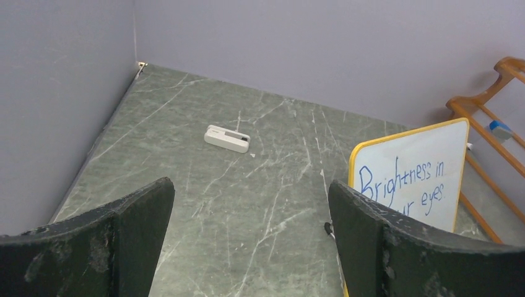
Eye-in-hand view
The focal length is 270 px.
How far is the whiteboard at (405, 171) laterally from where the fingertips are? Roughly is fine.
It comes to 25 cm to the right.
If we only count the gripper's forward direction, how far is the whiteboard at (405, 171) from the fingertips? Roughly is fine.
The whiteboard at (405, 171) is 18 cm ahead.
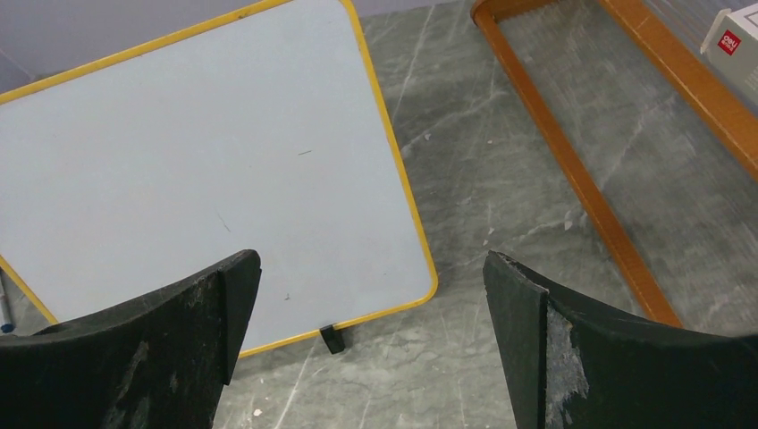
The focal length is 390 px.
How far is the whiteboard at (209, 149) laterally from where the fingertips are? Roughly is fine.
It comes to 13 cm to the left.
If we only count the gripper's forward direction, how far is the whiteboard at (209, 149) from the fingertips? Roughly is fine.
The whiteboard at (209, 149) is 15 cm ahead.
